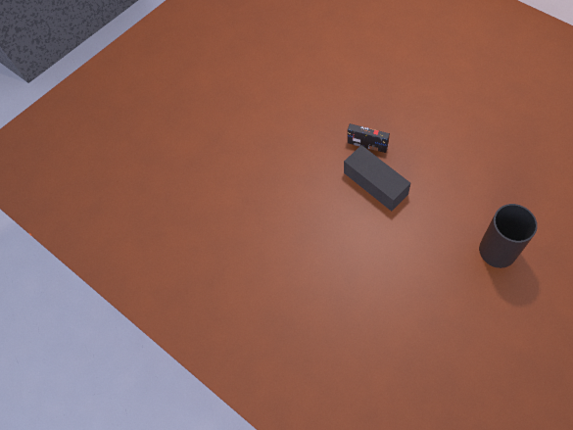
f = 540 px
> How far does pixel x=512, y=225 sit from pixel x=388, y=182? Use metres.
0.217 meters.
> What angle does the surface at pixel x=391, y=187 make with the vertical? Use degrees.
90°.
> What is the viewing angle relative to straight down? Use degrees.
28°.
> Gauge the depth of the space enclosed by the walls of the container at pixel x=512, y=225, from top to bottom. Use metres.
0.102 meters.
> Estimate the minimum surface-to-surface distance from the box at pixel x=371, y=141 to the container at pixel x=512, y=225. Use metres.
0.235 meters.
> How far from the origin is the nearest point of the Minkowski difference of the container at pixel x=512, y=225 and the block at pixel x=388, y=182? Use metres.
0.148 meters.
